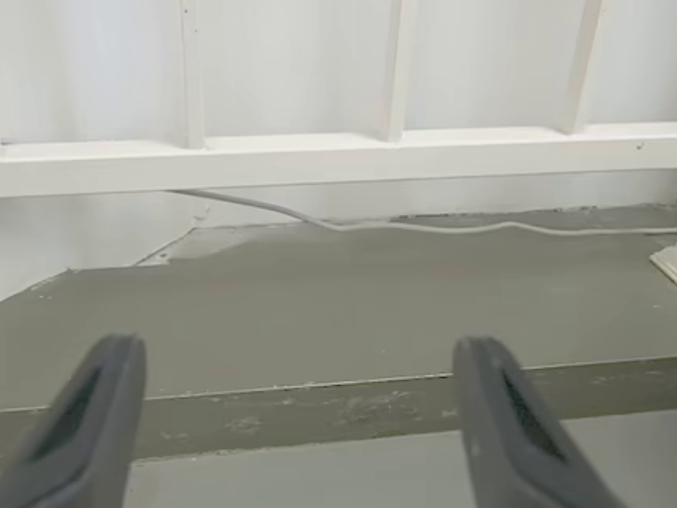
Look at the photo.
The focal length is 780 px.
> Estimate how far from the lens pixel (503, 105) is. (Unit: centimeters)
It's 106.7cm away.
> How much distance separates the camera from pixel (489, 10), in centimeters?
Pixel (489, 10) sits about 100.2cm away.
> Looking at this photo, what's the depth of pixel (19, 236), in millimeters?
Estimated at 816mm.
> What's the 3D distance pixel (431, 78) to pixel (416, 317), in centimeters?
Around 34.4cm, point to point.
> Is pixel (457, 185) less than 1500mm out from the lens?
yep
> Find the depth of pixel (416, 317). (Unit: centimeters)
I'd say 84.2cm.
